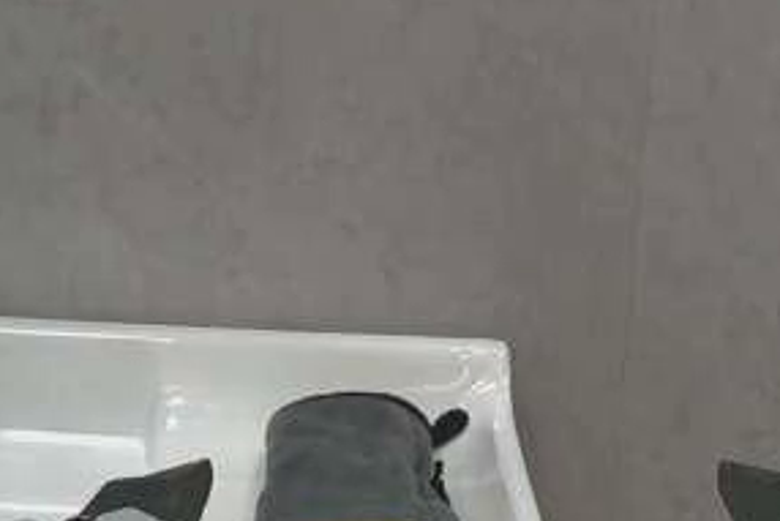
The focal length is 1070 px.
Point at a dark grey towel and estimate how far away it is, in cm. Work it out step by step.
Position in the image: (347, 454)
Opposite edges: (265, 482), (440, 482)
Size in the image = 440 - 265 = 175 px
Real size ≈ 9.1 cm
Distance = focal length × real size / size in the image = 1070 × 9.1 / 175 = 55.6 cm
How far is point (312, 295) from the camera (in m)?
0.704
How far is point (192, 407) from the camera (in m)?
0.669
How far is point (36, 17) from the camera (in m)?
0.664
